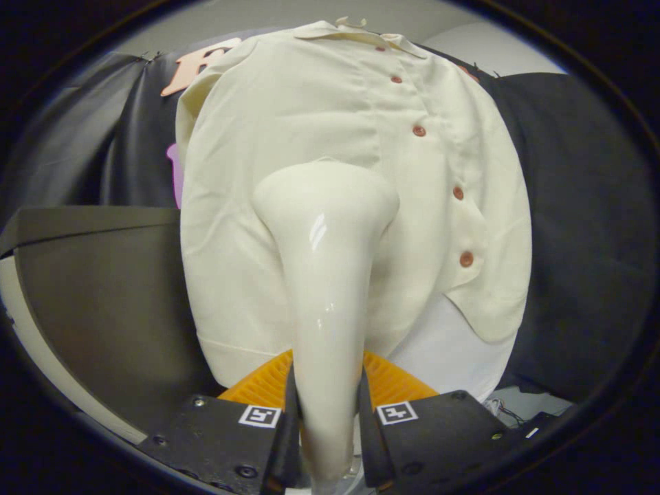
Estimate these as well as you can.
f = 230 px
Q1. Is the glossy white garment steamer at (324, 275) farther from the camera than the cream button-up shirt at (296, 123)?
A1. no

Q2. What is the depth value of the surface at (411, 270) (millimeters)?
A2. Roughly 181 millimeters from the viewpoint.

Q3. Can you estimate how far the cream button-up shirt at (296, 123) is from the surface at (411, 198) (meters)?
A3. About 0.13 meters apart.

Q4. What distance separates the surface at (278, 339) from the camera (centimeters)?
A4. It's 16 centimeters away.

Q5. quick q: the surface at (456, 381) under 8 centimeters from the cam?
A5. no

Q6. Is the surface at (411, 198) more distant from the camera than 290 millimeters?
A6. no

